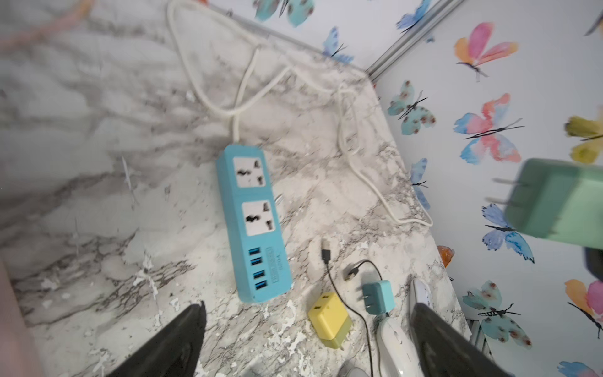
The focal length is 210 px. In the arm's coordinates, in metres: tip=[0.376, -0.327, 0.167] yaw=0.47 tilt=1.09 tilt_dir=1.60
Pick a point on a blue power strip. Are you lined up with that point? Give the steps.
Blue power strip: at (262, 271)
Where the gripper would land if it went straight down: (204, 308)
Offset right in the image ≈ 0.043 m
Offset up in the image ≈ 0.032 m
Image right, in the arm's axes = (cos(yaw), sin(yaw)) = (cos(0.47), sin(0.47)) = (0.892, 0.453)
Image up, in the arm's axes = (-sin(yaw), cos(yaw)) = (-0.453, 0.892)
Move = offset right × image right + offset up × image up = 0.043 × (0.892, 0.453) + 0.032 × (-0.453, 0.892) = (0.024, 0.048) m
Goal = tip + move = (0.376, -0.327) + (0.024, 0.048) = (0.400, -0.279) m
Distance to move = √(0.024² + 0.048²) = 0.054 m
Lined up (within 0.02 m)? 0.054 ≥ 0.02, so no
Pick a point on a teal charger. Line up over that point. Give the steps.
Teal charger: at (377, 295)
Where the gripper would land if it went straight down: (204, 308)
Offset right in the image ≈ 0.238 m
Offset up in the image ≈ 0.015 m
Image right, in the arm's axes = (cos(yaw), sin(yaw)) = (cos(0.47), sin(0.47)) = (0.892, 0.453)
Image up, in the arm's axes = (-sin(yaw), cos(yaw)) = (-0.453, 0.892)
Move = offset right × image right + offset up × image up = 0.238 × (0.892, 0.453) + 0.015 × (-0.453, 0.892) = (0.206, 0.121) m
Goal = tip + move = (0.376, -0.327) + (0.206, 0.121) = (0.582, -0.206) m
Distance to move = √(0.206² + 0.121²) = 0.239 m
Lined up before the move (within 0.02 m)? 0.239 ≥ 0.02, so no
